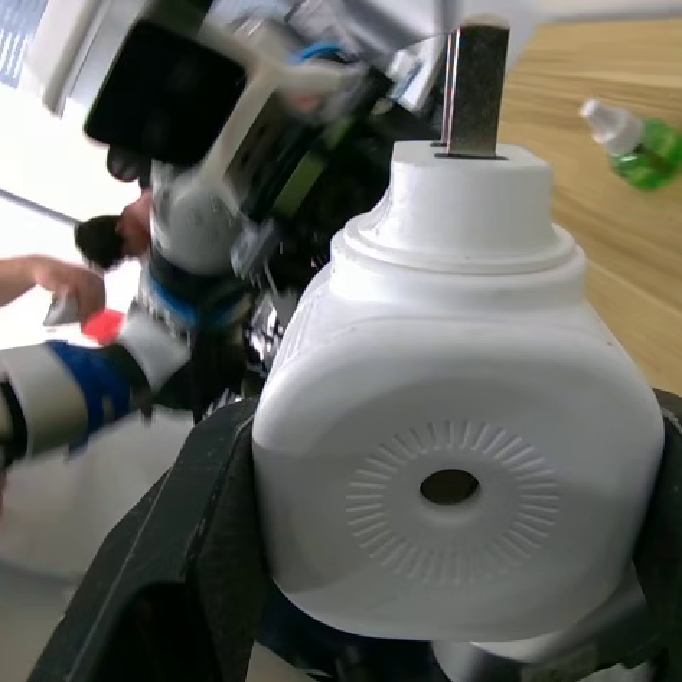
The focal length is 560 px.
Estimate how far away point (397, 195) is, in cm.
7.4
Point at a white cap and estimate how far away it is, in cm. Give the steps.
Pixel: (617, 130)
Endpoints: (582, 109), (638, 144)
Size in the image = √((638 − 582)² + (144 − 109)²) = 66 px
Actual size ≈ 4.6 cm
Depth = focal length × actual size / size in the image = 560 × 4.6 / 66 = 39.0 cm
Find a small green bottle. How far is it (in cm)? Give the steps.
Pixel: (646, 150)
Endpoints: (582, 106), (675, 174)
Size in the image = √((675 − 582)² + (174 − 106)²) = 115 px
Actual size ≈ 8.0 cm
Depth = focal length × actual size / size in the image = 560 × 8.0 / 115 = 39.0 cm
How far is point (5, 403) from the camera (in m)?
0.280
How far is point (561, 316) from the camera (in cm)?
7.3
